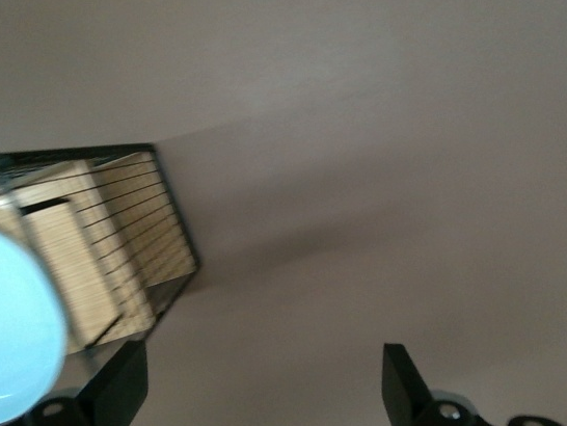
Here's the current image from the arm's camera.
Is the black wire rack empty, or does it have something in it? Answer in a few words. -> It has something in it
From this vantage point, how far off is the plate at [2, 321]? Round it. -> 32 cm.
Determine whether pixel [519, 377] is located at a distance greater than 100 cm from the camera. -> No.
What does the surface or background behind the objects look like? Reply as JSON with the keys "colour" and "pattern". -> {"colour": "greyish beige", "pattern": "plain"}
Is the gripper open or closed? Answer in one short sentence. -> The gripper is open.
